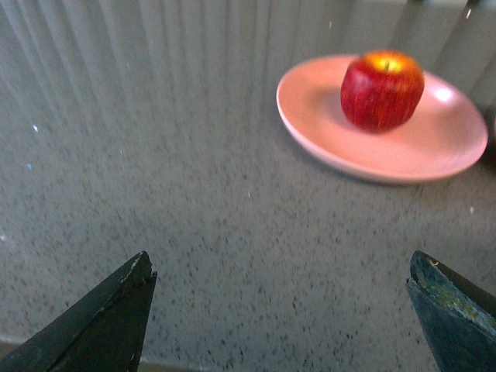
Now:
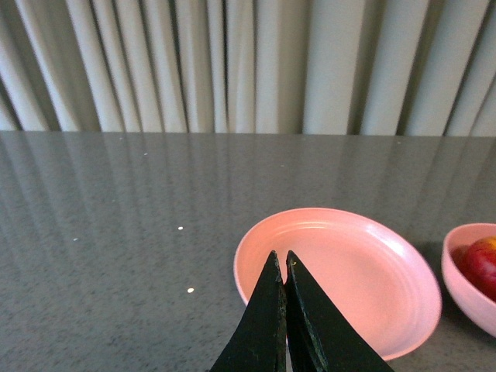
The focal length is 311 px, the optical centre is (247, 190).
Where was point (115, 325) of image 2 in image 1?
[161, 138]
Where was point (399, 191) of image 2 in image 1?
[459, 59]
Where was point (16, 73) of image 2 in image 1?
out of view
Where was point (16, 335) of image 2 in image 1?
[75, 136]
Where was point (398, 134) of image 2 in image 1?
[470, 5]
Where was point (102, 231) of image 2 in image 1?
[144, 66]
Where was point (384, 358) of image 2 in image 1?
[421, 176]
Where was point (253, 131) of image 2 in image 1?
out of view
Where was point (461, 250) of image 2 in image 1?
out of view
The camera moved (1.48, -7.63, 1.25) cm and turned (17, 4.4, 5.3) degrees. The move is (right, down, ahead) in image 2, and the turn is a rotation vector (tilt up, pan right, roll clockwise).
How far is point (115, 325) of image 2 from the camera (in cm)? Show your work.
Same point in image 1: (161, 138)
Lens distortion: small
Corrected for the turn = (161, 138) rotated by (-17, -4.4, -5.3) degrees = (134, 240)
Disparity in y = 240 - 325 = -85 px
Pixels from centre = 240 - 190 = 50 px
Depth = (focal length * move down - pixels from centre * move ahead) / disparity = (311 * (-7.63) - 50 * 1.25) / (-85) = (-2372.93 - 62.5) / (-85) = -2435.43 / (-85) = 28.7 cm
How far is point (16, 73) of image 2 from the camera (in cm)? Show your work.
Same point in image 1: out of view, so can't triangulate
Depth ≈ 61.6 cm
